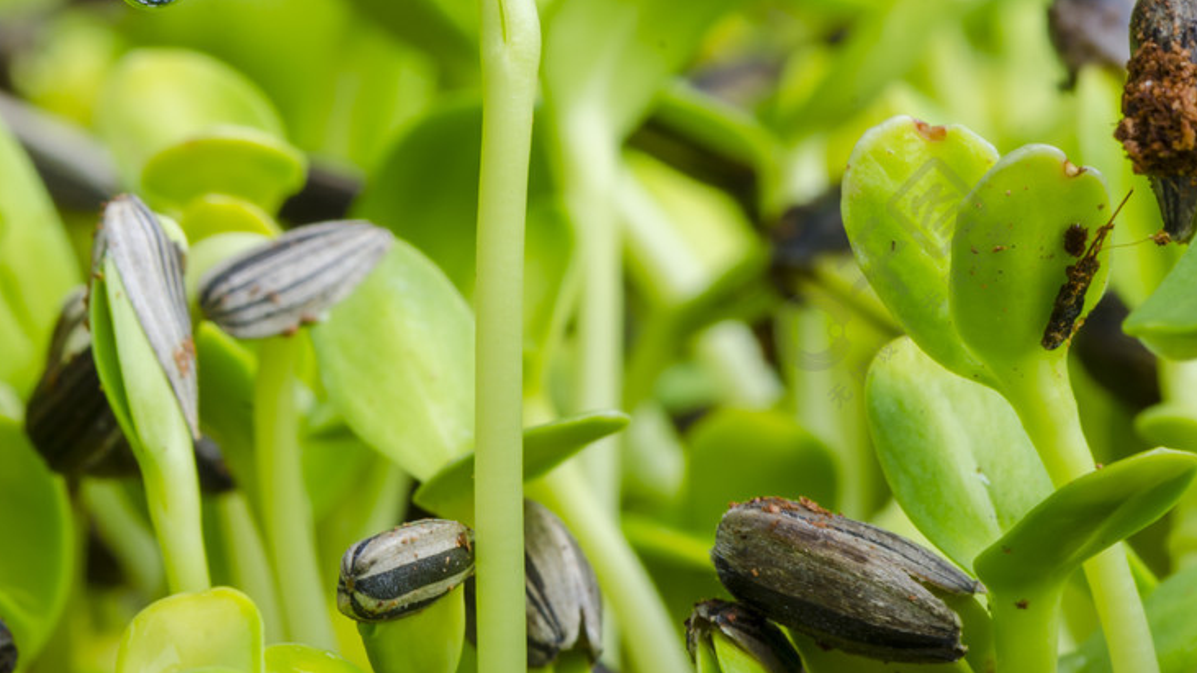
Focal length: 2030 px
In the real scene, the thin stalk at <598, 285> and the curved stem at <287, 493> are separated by 28 millimeters, point to point.
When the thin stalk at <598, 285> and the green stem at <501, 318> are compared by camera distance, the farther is the thin stalk.
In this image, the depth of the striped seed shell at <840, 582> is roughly 91 millimeters.
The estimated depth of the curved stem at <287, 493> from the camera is 104 millimeters.
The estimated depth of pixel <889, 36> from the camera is 133 millimeters.
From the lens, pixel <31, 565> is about 106 millimeters away.
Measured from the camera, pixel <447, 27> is 132 millimeters away.
